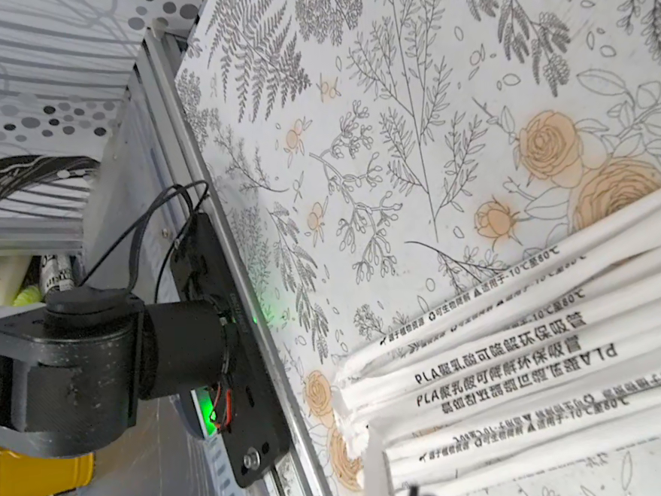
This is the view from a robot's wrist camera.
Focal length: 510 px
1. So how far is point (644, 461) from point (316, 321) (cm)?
19.7
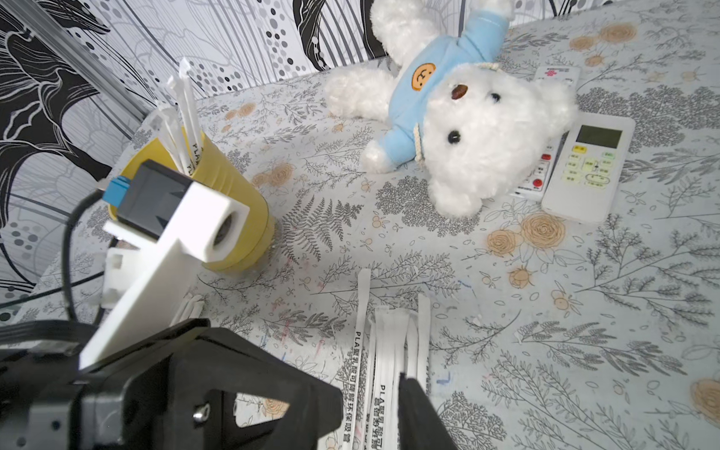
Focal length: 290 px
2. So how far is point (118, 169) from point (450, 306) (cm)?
74.4
